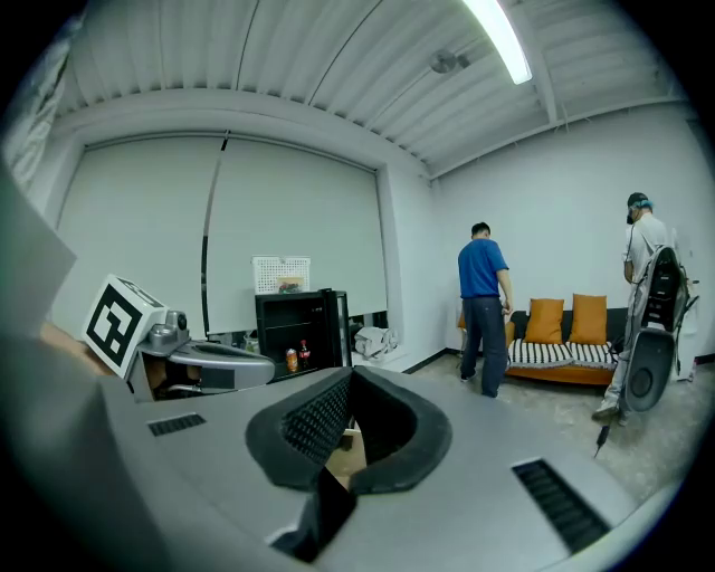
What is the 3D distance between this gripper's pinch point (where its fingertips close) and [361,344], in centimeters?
162.4

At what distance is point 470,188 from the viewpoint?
6.397 ft

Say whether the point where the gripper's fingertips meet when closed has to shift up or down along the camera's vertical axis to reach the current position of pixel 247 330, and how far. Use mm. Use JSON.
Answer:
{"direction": "down", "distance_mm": 330}

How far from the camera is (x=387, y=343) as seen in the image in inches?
61.71

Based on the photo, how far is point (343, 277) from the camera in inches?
64.66

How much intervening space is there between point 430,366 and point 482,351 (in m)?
0.780

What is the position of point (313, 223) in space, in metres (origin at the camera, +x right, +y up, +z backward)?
(-0.389, 0.526, -1.528)

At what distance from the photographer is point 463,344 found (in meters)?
2.018

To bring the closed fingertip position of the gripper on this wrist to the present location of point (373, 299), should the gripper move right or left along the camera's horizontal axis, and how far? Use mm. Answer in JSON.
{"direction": "right", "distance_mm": 213}

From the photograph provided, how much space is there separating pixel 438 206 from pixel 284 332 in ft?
8.964

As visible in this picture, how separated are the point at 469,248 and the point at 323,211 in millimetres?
1424

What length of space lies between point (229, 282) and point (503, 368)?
230.4 centimetres

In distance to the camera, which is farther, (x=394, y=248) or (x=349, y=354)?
(x=394, y=248)

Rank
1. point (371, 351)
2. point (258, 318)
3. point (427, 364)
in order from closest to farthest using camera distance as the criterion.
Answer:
1. point (258, 318)
2. point (371, 351)
3. point (427, 364)

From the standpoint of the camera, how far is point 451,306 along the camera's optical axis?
2259 millimetres

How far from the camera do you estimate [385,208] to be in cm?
195.0

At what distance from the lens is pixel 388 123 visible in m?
1.517

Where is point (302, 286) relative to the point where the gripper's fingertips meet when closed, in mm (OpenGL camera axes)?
(-293, 14, -834)

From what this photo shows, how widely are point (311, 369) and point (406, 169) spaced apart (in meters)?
2.598

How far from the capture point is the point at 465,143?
168.5 cm

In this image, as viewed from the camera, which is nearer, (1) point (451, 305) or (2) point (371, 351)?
(2) point (371, 351)

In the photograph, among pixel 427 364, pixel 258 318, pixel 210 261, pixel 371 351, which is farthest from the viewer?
pixel 427 364

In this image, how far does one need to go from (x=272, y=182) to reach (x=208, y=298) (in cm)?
112.7

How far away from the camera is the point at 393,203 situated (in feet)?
6.131

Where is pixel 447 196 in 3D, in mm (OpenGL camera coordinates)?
(1440, 1299, -2275)

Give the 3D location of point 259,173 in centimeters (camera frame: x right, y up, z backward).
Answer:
(-86.8, 97.1, -127.9)

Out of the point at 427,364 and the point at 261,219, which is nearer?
the point at 261,219
